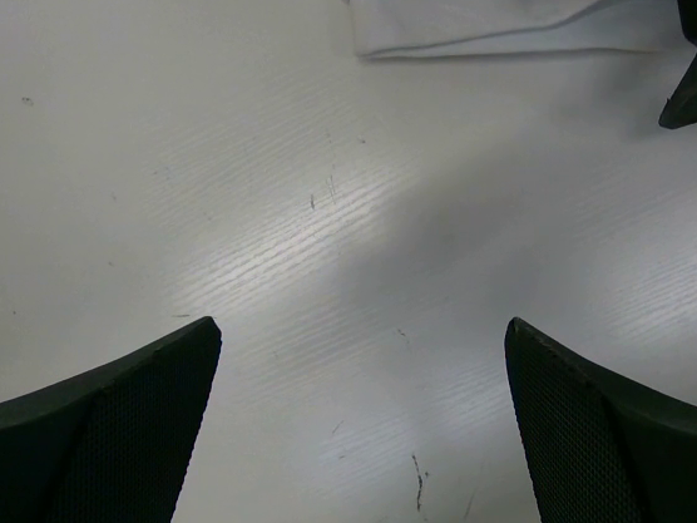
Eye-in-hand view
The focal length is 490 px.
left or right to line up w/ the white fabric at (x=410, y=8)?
That's right.

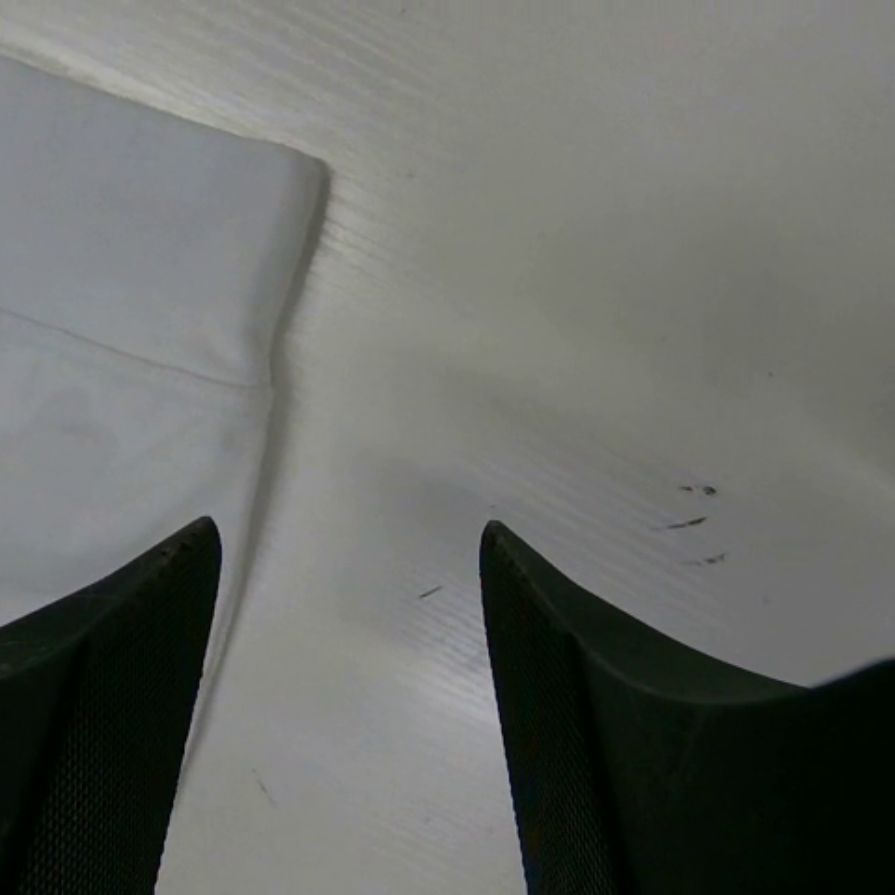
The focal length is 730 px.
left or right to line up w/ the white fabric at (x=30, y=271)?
That's left.

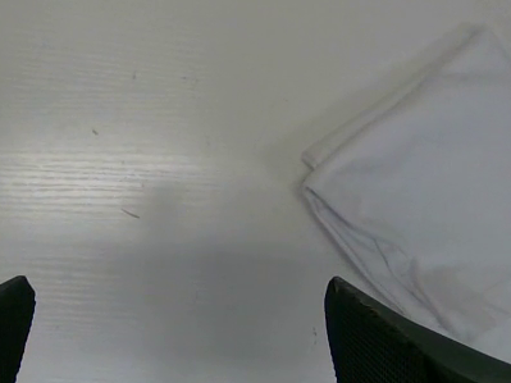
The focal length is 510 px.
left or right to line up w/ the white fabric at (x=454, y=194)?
That's right.

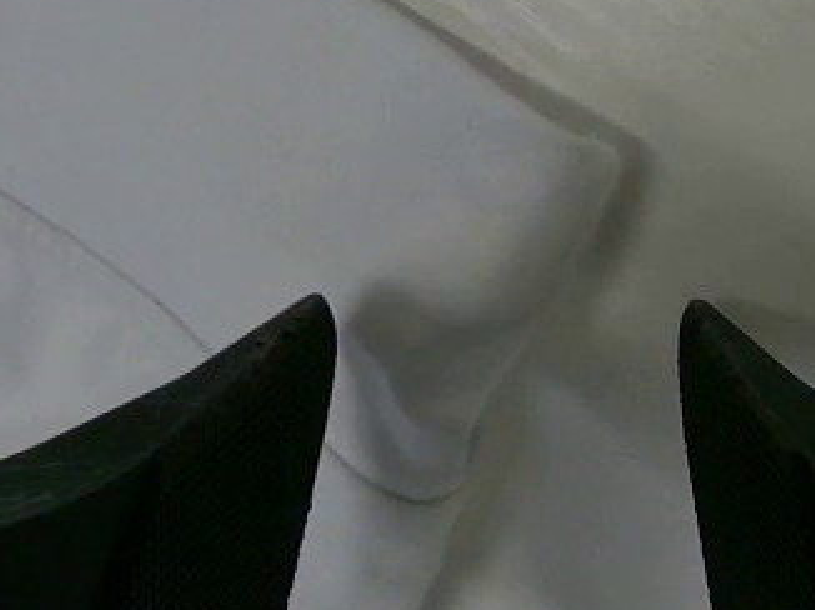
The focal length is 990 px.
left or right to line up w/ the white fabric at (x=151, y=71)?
That's left.

